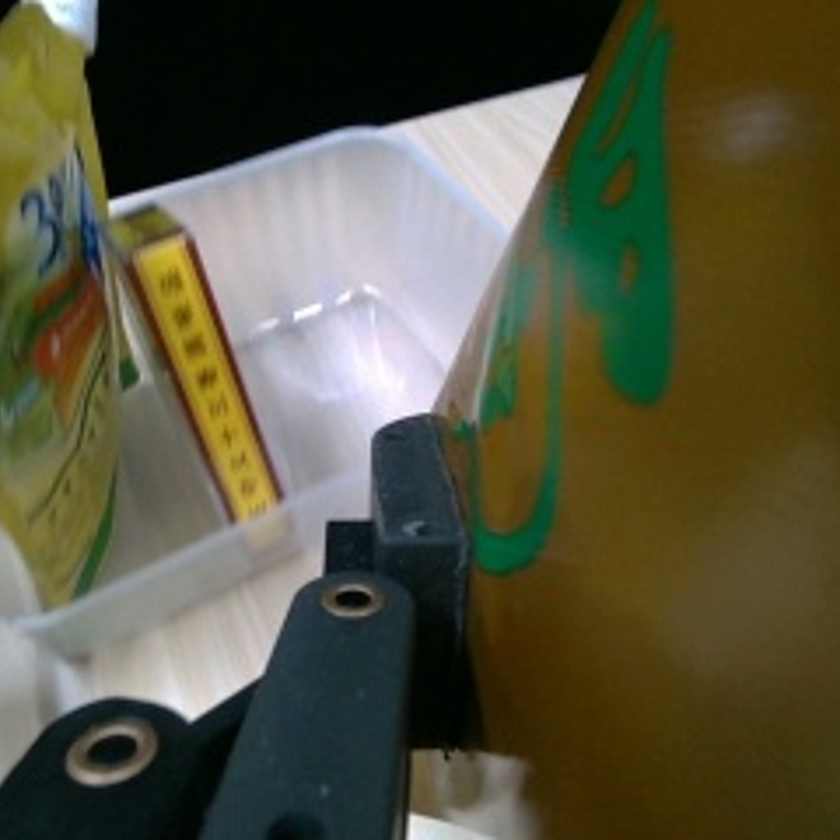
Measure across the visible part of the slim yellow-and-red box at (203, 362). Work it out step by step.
Physical span ≈ 2.0 cm
Edges: (173, 373), (229, 353)
Apparent span = √((229 - 173)² + (373 - 353)²) = 59 px
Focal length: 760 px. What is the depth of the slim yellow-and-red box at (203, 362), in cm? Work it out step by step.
Distance = focal length × physical span / apparent span = 760 × 2.0 / 59 = 25.8 cm
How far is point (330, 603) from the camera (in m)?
0.073
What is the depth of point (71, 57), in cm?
21.6
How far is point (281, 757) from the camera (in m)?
0.056
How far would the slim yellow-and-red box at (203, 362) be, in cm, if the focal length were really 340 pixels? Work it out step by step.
Distance = focal length × physical span / apparent span = 340 × 2.0 / 59 = 11.5 cm
